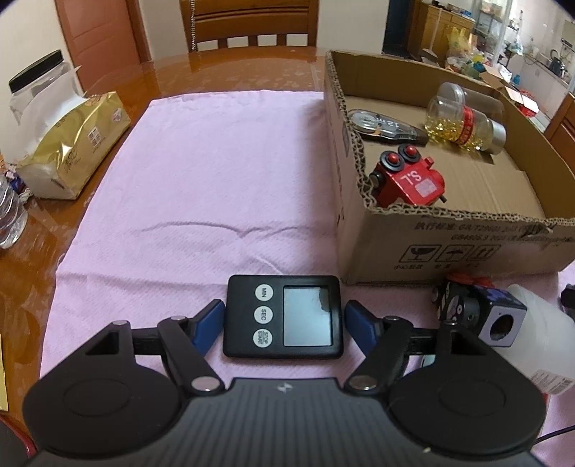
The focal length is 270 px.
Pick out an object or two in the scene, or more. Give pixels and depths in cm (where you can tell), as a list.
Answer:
- red toy train [410,176]: 16.4 cm
- cardboard box [449,244]: 12.4 cm
- pink cloth [216,180]: 22.1 cm
- correction tape dispenser [381,124]: 22.9 cm
- patterned cube [482,309]: 11.3 cm
- white plastic bottle [539,345]

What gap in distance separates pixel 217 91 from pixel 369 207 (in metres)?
0.316

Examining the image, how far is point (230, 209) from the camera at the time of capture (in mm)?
202

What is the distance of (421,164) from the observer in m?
0.171

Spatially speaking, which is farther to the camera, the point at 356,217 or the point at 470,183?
the point at 470,183

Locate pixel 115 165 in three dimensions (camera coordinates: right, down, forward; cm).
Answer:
(-18.3, -8.3, 24.0)

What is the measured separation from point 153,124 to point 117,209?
0.450 feet

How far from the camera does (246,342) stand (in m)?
0.134

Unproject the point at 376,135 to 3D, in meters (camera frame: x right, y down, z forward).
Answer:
(0.087, -0.100, 0.228)

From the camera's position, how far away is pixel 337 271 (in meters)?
0.174

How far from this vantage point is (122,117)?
0.260 metres

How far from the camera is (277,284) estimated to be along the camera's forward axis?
0.492 feet

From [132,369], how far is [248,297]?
0.090 metres

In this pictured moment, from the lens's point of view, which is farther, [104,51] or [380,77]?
[104,51]

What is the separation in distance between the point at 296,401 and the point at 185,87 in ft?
1.377

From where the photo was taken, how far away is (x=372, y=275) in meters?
0.154

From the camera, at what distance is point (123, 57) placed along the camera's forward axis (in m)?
1.271

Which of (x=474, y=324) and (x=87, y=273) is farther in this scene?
(x=87, y=273)
